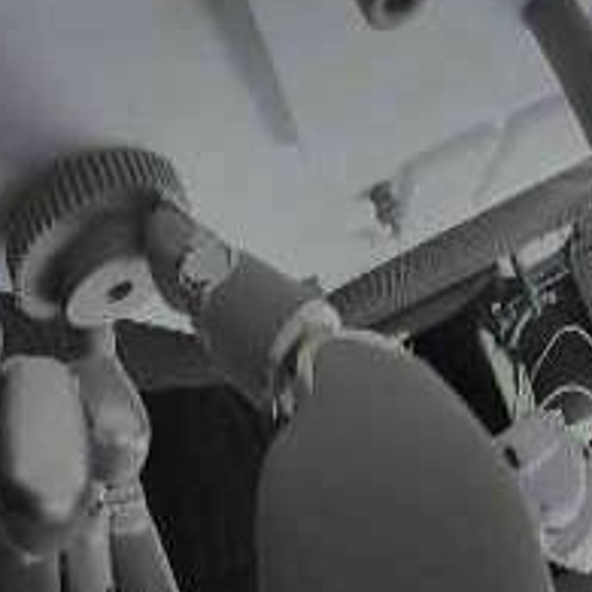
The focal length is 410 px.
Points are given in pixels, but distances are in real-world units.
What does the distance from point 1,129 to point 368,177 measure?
0.158 m

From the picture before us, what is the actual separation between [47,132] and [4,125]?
1.1cm

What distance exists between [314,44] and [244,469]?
4.285 ft

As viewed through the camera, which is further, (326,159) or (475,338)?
(475,338)

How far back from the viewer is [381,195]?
0.688ft

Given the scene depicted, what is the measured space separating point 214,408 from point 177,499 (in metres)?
0.369

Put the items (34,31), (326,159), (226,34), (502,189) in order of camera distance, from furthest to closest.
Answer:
(502,189) → (326,159) → (226,34) → (34,31)

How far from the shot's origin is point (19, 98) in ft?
0.248

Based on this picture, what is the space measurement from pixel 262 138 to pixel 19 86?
0.262 ft

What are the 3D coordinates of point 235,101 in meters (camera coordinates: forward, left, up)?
(0.116, 0.016, 0.046)

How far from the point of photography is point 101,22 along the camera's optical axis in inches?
2.90

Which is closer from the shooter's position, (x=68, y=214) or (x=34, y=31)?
(x=34, y=31)

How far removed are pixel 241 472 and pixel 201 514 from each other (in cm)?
29.8

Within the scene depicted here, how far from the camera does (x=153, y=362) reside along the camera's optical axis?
339mm

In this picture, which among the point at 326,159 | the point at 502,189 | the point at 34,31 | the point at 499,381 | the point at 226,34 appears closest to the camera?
the point at 34,31

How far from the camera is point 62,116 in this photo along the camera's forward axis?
0.087m

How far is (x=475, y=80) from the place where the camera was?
0.498 feet

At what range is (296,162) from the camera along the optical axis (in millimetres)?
160

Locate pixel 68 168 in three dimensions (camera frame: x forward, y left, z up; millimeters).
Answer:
(101, 61, 31)

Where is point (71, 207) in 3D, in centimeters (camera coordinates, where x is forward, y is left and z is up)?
(9.8, 5.8, 2.1)

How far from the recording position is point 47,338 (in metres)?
0.188

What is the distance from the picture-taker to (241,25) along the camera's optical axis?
0.307 ft
